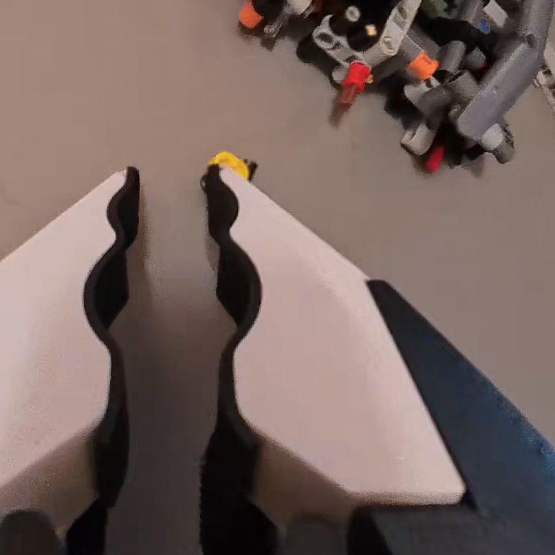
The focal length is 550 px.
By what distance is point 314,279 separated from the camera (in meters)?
0.098

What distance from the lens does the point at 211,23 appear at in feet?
0.580

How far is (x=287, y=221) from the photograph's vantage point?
11.1 cm

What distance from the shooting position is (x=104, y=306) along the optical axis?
0.098m

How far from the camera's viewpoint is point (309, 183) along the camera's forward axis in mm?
195
